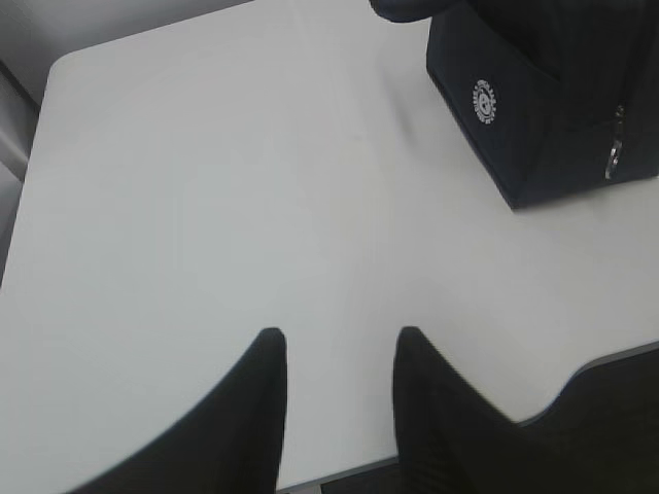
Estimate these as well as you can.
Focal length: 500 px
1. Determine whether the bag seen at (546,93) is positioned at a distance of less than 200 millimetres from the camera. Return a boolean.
false
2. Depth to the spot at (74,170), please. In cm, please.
Around 55.3 centimetres.
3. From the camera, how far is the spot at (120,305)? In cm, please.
43.8 centimetres or so.
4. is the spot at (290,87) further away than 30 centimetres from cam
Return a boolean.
true
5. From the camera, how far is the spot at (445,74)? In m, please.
Somewhere near 0.485 metres.
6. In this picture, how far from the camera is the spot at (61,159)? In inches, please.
The spot at (61,159) sits about 22.4 inches away.
